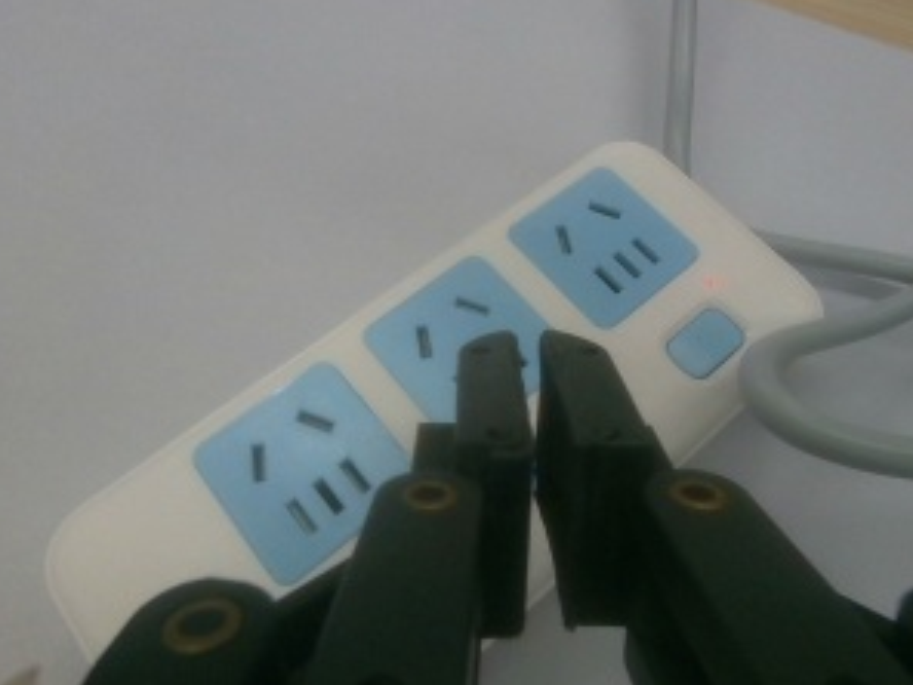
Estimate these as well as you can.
How much jaw opening does the small blue button require, in centimeters?
1 cm
